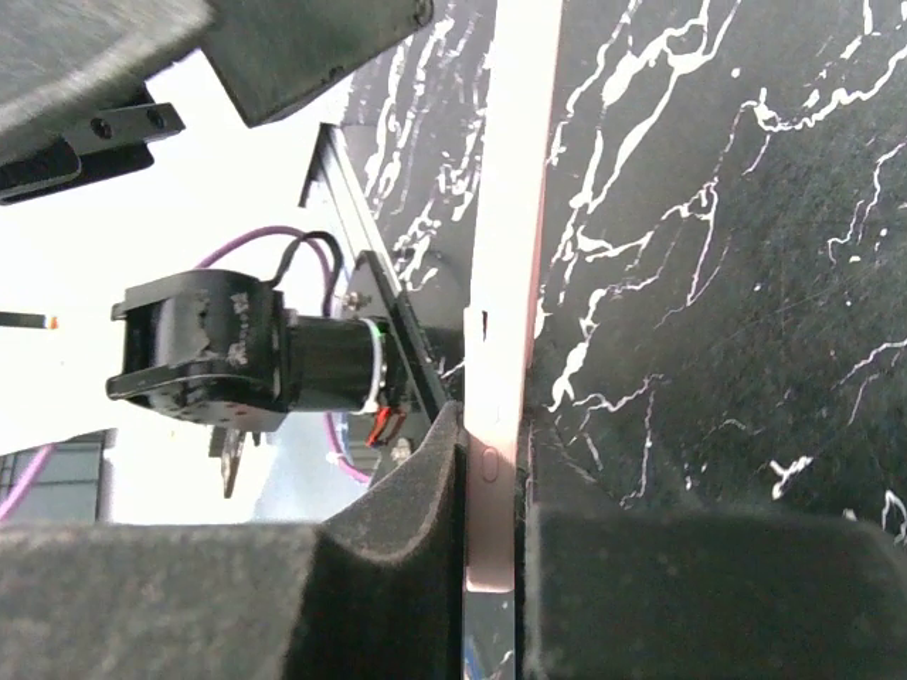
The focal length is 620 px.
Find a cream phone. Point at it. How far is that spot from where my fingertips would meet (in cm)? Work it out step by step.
Where the fingertips would meet: at (498, 419), depth ≈ 14.9 cm
Cream phone: at (498, 318), depth ≈ 12.2 cm
Forward = object depth - fingertip depth = 12.2 - 14.9 = -2.7 cm
Right of the fingertips ≈ 0.1 cm
Down from the fingertips ≈ -2.3 cm
Distance = sqrt(forward^2 + right^2 + down^2) = sqrt((-2.7)^2 + 0.1^2 + (-2.3)^2) = 3.5 cm
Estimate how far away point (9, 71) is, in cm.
9.5
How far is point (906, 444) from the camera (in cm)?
14.5
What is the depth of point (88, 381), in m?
0.328
